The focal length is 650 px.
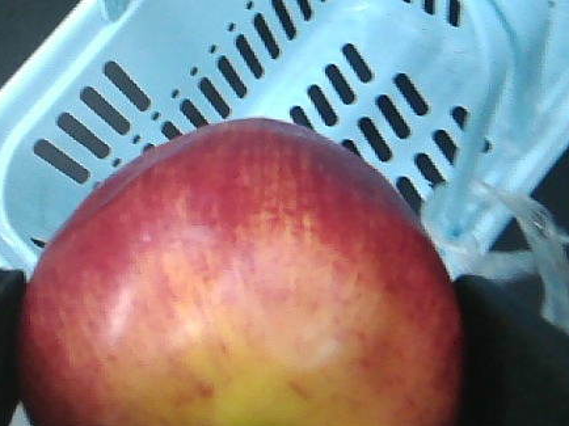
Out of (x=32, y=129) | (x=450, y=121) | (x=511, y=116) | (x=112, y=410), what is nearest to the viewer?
(x=112, y=410)

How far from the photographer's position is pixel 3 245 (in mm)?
279

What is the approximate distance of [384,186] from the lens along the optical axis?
0.114 meters

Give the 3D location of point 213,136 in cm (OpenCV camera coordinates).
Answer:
(-1.2, -1.3, 11.1)

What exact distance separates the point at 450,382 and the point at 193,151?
0.054m

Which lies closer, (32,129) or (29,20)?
(32,129)

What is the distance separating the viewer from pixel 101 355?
0.090 meters

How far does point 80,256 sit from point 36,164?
0.223 meters

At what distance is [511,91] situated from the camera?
196 mm

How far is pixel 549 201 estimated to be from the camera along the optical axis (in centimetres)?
38.3

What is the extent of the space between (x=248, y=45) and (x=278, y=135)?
0.988 ft

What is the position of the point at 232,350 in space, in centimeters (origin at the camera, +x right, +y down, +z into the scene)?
(-0.7, 1.8, 8.8)

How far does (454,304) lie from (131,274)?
53 mm

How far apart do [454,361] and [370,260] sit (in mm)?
23

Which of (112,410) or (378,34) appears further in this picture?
(378,34)

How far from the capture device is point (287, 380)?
3.55 inches

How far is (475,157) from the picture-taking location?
0.210 metres

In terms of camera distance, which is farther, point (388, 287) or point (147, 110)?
point (147, 110)

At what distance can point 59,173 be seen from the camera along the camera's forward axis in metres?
0.323

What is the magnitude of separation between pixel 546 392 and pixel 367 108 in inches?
12.95

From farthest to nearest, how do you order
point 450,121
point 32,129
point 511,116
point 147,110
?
1. point 450,121
2. point 147,110
3. point 32,129
4. point 511,116

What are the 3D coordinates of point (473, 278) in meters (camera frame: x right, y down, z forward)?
(0.033, 0.011, 0.119)

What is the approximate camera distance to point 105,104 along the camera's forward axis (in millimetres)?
329
